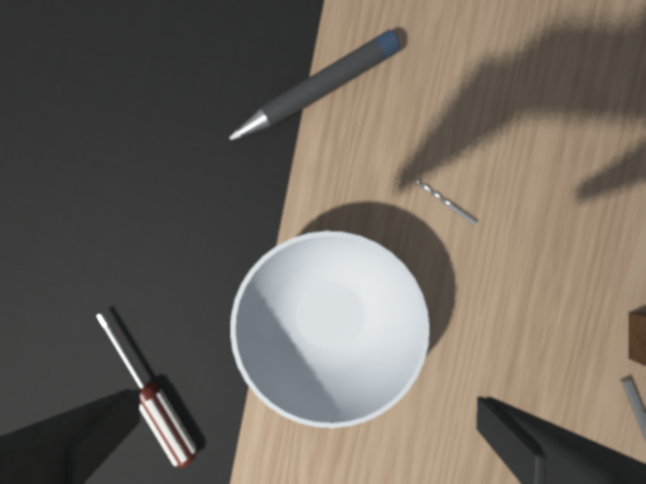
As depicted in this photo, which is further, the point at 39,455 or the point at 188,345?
the point at 188,345

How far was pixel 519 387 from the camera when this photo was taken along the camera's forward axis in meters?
0.303

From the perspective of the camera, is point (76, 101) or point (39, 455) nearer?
point (39, 455)

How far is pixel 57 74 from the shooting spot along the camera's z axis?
30.3cm

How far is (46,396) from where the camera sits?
313 millimetres

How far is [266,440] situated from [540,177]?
29.1 cm

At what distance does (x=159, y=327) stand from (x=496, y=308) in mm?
260

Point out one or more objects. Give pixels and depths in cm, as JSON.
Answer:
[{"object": "marker", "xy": [322, 83], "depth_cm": 28.1}, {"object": "screwdriver", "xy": [158, 411], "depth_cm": 29.4}, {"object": "bowl", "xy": [329, 329], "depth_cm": 30.1}]

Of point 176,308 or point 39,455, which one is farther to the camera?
point 176,308

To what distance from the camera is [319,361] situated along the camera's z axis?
0.300 metres

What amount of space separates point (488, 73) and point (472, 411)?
257mm

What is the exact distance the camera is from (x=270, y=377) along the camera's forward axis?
0.277 metres

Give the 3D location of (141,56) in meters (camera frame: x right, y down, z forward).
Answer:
(-0.138, -0.142, 0.301)

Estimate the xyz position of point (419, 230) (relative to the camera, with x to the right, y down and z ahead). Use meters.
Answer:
(0.073, -0.009, 0.300)

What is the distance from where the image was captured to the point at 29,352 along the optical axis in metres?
0.312

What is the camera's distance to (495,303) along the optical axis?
0.987 feet

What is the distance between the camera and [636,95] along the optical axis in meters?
0.292

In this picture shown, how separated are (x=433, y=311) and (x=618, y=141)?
7.35 inches
